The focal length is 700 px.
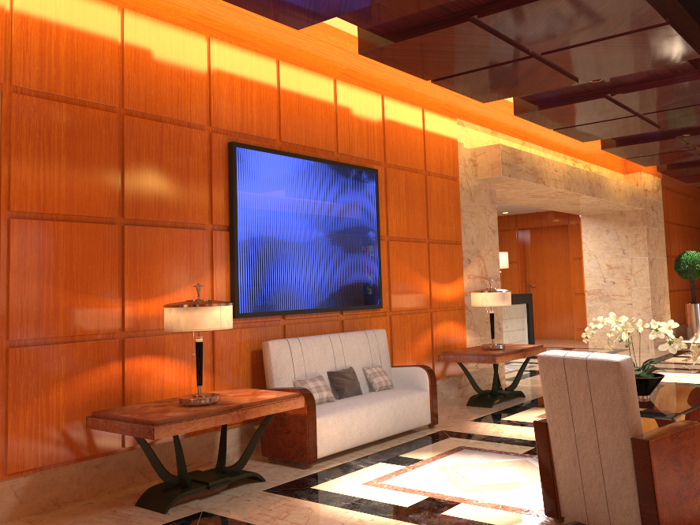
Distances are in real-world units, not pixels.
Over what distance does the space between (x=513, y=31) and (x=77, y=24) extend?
3178 millimetres

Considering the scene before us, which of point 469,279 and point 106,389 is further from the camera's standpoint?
point 469,279

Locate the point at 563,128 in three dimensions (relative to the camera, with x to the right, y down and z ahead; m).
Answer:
(2.71, -1.70, 8.75)

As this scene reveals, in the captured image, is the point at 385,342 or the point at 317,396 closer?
the point at 317,396

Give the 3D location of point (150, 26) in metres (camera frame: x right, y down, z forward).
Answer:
(-1.51, -1.78, 5.23)

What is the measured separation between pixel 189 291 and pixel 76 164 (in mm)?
1275

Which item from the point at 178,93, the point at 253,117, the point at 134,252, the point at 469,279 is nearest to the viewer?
the point at 134,252

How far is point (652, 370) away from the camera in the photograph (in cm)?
496

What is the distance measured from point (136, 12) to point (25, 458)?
10.4 feet

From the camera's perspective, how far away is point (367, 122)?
728cm

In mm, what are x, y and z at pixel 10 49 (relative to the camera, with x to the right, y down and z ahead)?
(-2159, -1359, 4436)

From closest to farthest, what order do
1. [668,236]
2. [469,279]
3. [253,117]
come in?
[253,117], [469,279], [668,236]

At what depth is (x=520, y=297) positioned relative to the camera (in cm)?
1338

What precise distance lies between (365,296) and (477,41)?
2750mm

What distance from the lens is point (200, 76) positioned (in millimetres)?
5583

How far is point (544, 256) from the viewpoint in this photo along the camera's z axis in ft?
55.2

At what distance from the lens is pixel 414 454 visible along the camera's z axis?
5668 millimetres

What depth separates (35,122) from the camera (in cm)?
453

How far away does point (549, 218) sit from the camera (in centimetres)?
1635

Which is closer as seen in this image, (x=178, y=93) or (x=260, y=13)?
(x=260, y=13)

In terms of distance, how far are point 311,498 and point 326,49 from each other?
4295mm

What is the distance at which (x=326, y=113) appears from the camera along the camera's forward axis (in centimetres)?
678

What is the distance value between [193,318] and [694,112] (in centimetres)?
652
